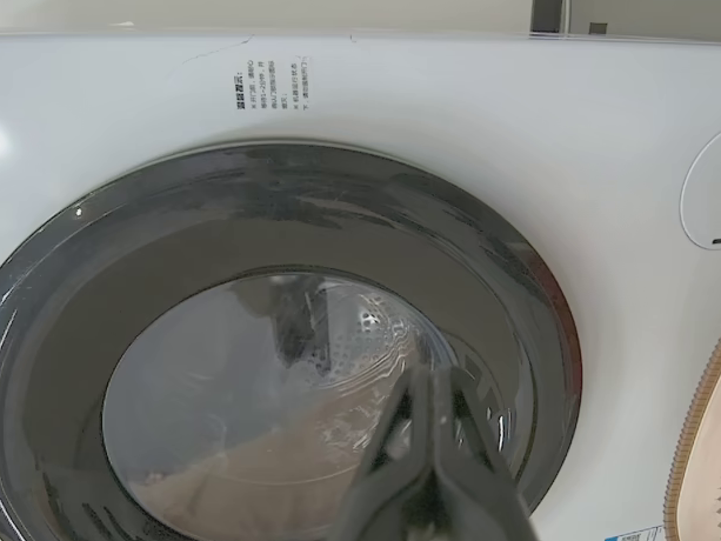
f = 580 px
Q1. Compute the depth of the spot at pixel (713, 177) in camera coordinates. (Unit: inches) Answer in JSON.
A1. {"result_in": 16.5}

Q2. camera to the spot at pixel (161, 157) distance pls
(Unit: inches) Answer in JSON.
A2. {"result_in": 14.9}

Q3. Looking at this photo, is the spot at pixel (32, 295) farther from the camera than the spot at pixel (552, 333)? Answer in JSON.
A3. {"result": false}

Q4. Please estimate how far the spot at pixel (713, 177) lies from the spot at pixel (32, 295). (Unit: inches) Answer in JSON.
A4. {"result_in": 18.4}

